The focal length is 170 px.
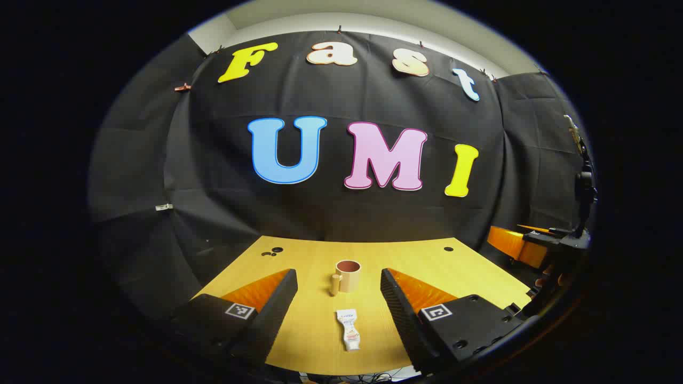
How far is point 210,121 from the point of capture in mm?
643

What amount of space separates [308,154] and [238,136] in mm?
378

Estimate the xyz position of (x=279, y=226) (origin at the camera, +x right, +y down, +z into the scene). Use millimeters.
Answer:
(-320, 183, 838)

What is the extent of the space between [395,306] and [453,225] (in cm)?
95.5

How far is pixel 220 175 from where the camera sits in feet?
2.398

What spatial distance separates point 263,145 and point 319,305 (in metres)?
0.756

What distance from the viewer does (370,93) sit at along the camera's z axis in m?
0.631

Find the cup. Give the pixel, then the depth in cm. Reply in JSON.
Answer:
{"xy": [348, 276], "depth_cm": 46.7}

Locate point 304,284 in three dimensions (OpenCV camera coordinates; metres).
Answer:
(-0.130, 0.361, 0.530)

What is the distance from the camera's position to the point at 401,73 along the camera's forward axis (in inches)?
23.16

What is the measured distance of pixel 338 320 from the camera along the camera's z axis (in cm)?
34.9

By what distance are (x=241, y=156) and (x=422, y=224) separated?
3.300ft

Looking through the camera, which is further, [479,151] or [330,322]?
[479,151]

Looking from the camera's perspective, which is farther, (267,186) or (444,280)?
(267,186)

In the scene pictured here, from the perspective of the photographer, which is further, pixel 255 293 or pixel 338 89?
pixel 338 89

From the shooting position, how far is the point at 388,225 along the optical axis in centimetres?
83.2

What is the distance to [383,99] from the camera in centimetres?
64.0

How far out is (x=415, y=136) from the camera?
689mm
